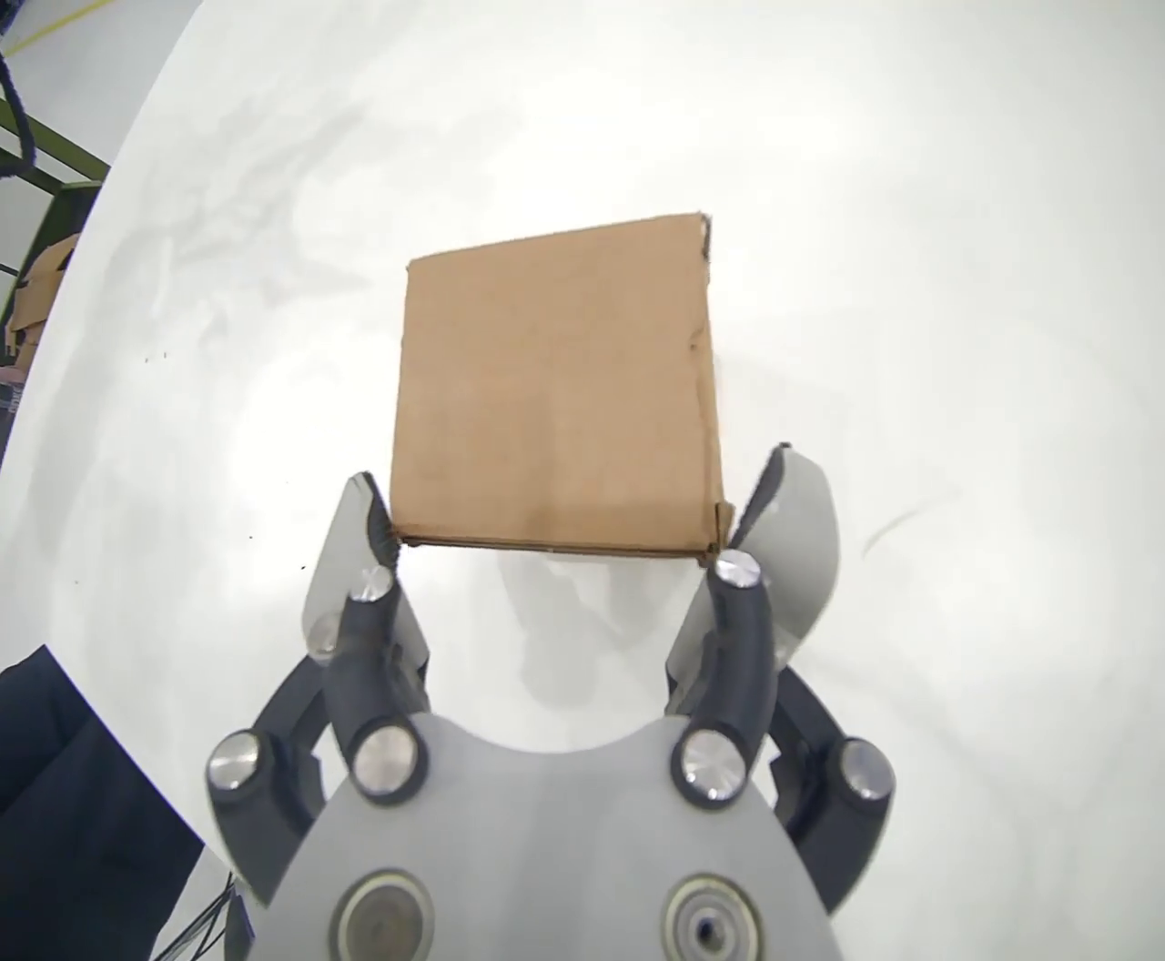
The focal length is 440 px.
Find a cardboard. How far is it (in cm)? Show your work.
Position in the image: (556, 405)
Edges: (397, 407), (713, 384)
Apparent size = √((713 - 397)² + (407 - 384)²) = 317 px
Actual size ≈ 7.5 cm
Distance from the camera = focal length · actual size / apparent size = 440 · 7.5 / 317 = 10.4 cm
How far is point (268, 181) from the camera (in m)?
0.279
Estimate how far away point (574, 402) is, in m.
0.098
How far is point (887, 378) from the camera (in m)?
0.156
